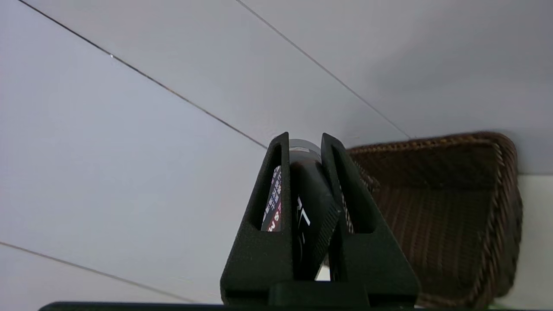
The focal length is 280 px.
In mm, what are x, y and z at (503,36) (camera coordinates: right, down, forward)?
(166, -91, 207)

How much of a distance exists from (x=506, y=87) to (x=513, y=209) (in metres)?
0.136

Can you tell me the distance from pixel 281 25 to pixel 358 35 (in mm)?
80

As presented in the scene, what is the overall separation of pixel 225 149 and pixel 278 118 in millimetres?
216

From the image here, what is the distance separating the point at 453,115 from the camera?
30.5cm

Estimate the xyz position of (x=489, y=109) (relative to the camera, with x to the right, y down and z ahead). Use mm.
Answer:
(209, -50, 276)

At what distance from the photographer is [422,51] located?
0.248m

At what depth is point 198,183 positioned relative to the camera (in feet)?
2.135

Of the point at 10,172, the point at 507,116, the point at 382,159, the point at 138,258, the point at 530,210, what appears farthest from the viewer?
the point at 138,258

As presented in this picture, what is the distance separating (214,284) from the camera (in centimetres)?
66.8

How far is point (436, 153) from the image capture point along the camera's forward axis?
363 mm

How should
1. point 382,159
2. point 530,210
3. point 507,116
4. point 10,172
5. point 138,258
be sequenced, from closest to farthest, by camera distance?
point 507,116, point 530,210, point 382,159, point 10,172, point 138,258

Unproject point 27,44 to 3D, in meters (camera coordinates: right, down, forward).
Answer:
(-0.440, -0.202, 0.490)

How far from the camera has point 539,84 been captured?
0.754 feet

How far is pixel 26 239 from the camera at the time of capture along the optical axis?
0.500 m

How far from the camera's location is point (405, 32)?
9.38 inches

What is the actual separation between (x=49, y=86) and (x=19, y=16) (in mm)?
119

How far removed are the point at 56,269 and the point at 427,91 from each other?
2.216ft

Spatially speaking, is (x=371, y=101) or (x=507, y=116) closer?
(x=507, y=116)

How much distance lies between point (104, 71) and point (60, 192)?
0.245 m

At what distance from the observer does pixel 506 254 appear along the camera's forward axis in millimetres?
283

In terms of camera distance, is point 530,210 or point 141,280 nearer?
point 530,210

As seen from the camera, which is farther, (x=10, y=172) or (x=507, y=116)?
(x=10, y=172)
